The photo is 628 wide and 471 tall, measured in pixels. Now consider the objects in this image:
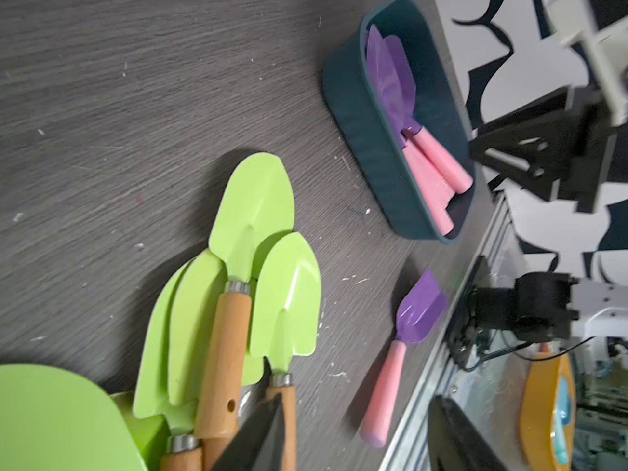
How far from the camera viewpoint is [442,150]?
390 mm

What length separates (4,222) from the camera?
0.17 m

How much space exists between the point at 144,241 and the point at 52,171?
0.174 ft

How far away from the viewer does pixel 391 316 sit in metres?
0.37

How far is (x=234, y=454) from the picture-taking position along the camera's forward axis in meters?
0.07

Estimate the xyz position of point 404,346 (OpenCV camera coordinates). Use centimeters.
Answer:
(10.5, 11.8, 35.5)

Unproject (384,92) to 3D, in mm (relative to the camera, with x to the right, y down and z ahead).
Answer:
(81, -149, 355)

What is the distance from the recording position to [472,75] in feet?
2.04

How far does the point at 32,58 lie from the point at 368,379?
33.7 centimetres

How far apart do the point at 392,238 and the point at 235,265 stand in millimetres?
212

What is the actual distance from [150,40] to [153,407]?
0.21 m

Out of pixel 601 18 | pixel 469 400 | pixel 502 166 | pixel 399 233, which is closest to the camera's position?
pixel 601 18

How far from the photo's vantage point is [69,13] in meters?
0.19

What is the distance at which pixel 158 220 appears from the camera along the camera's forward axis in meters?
0.21

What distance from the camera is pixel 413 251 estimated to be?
0.41 metres

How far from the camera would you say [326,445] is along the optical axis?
0.943 ft

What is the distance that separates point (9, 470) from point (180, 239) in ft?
0.40

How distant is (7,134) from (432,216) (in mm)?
312

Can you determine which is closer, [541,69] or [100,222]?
[100,222]

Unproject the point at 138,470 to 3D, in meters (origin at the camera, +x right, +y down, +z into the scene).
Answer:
(-0.088, 0.112, 0.176)

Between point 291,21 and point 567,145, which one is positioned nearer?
point 567,145

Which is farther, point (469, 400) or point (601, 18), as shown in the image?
point (469, 400)

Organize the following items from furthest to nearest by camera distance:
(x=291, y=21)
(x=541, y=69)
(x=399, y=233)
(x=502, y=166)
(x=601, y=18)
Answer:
(x=541, y=69) → (x=399, y=233) → (x=291, y=21) → (x=502, y=166) → (x=601, y=18)
